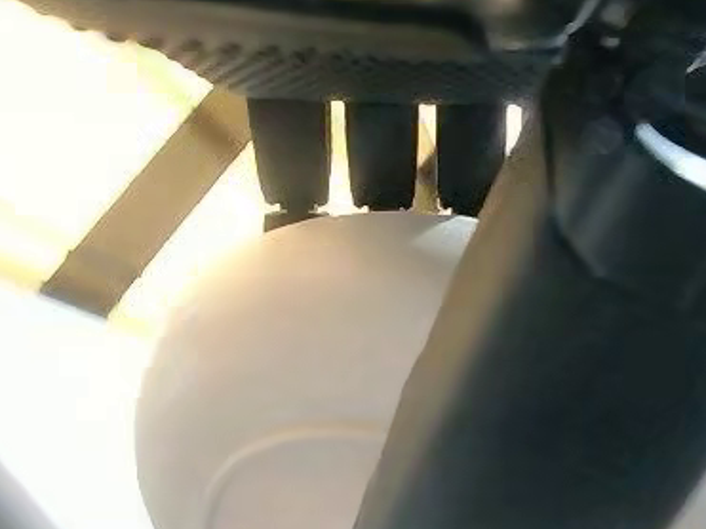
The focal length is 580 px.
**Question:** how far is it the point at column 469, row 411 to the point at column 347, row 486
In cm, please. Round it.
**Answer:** ~5 centimeters.

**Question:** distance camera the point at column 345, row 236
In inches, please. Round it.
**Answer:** ~4 inches.

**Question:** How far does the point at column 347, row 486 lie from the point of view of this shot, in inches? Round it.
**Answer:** ~4 inches.

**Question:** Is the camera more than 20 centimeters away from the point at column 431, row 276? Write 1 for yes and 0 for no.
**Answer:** 0

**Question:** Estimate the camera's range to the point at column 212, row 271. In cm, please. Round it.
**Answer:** ~12 centimeters.

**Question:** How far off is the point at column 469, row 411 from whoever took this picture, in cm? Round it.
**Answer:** ~6 centimeters.

